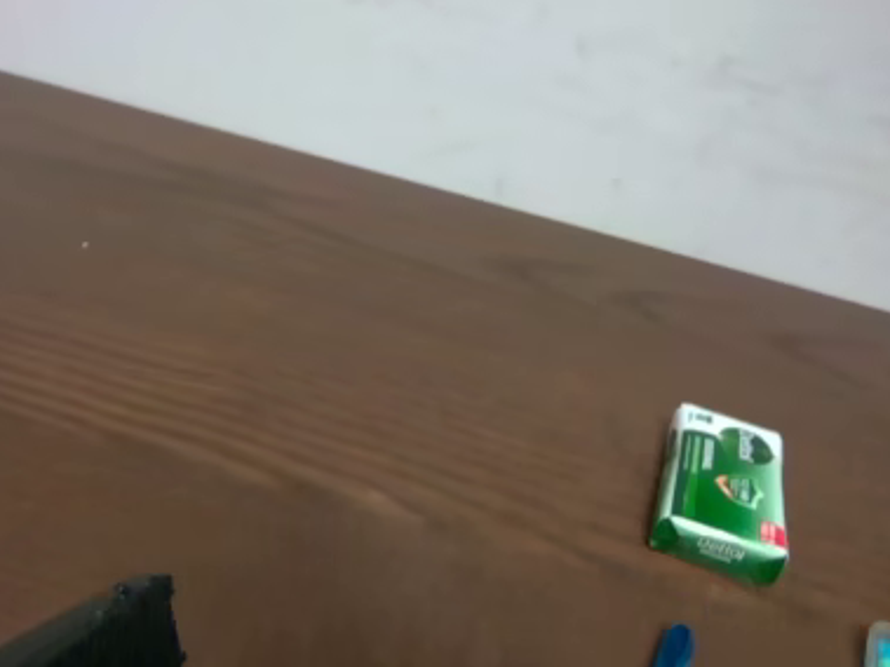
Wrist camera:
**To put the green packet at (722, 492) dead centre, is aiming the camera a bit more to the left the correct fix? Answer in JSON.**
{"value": "no"}

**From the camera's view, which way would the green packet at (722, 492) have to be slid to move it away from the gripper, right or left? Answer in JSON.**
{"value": "right"}

